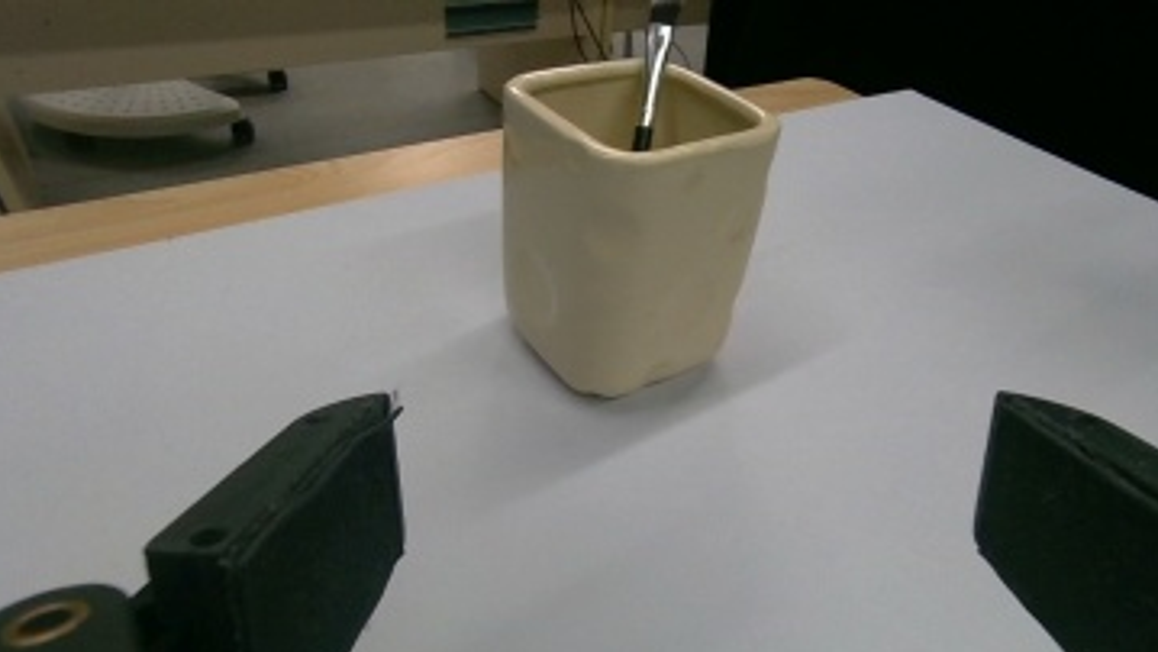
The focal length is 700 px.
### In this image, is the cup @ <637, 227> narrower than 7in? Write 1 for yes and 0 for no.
1

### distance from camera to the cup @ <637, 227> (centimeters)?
22.7cm

